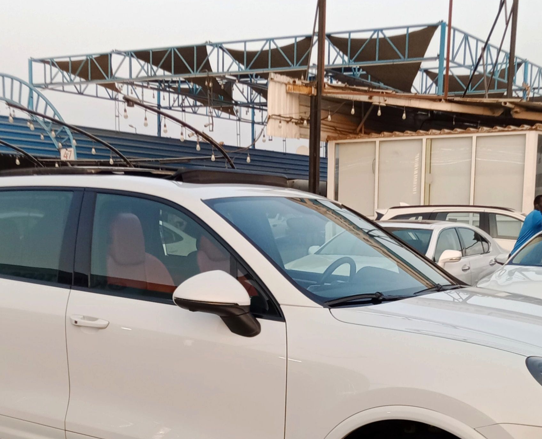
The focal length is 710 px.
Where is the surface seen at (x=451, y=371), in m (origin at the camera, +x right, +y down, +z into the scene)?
(0.64, 0.54, 2.45)

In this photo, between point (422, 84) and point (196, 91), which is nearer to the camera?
point (422, 84)

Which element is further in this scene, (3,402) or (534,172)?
(534,172)

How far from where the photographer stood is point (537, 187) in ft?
51.8

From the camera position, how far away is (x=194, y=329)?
295cm

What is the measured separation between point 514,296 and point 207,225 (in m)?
1.60

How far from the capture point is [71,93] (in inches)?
1430

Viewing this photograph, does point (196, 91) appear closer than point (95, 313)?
No

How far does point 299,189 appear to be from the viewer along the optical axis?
407 cm

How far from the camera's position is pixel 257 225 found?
3237mm

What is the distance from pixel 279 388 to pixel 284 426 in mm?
148

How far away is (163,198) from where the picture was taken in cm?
334

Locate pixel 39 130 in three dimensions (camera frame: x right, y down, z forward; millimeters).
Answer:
(-11479, -4411, 35810)

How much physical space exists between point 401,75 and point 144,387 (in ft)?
81.1

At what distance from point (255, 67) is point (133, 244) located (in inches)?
1058

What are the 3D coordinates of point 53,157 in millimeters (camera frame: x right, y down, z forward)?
(-10805, -3047, 35739)

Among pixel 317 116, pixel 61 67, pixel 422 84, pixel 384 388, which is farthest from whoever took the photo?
pixel 61 67

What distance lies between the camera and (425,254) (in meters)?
8.83

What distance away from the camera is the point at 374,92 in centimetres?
1658

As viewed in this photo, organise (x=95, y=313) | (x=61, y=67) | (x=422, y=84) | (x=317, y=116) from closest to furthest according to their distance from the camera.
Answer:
(x=95, y=313) < (x=317, y=116) < (x=422, y=84) < (x=61, y=67)

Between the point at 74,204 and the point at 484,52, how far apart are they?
1464 centimetres

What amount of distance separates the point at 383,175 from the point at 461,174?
205cm

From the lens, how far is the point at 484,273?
1000 centimetres
